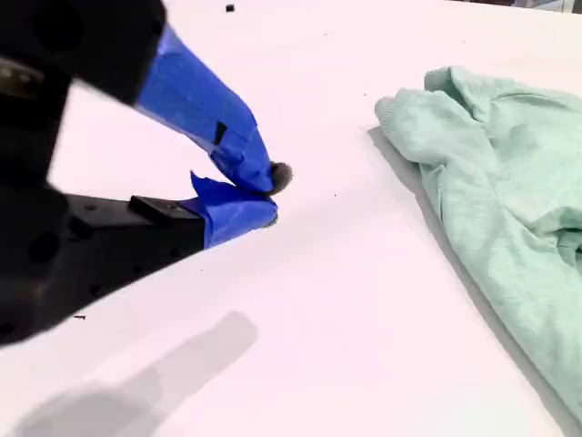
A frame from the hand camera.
Find out if the spot at pixel (187, 383) is farther than 5 centimetres from the camera
(A) No
(B) Yes
B
Find out if the spot at pixel (61, 340) is farther than 8 centimetres from the camera
(A) Yes
(B) No
A
Find out if the spot at pixel (335, 383) is farther than 20 centimetres from the camera
(A) Yes
(B) No
B
Find out if the spot at pixel (217, 355) is farther than 30 centimetres from the camera
(A) No
(B) Yes
A
Find out if the spot at pixel (134, 323) is farther than 11 centimetres from the camera
(A) No
(B) Yes
B
Find out if the spot at pixel (25, 355) is farther than 30 centimetres from the camera
(A) No
(B) Yes
A
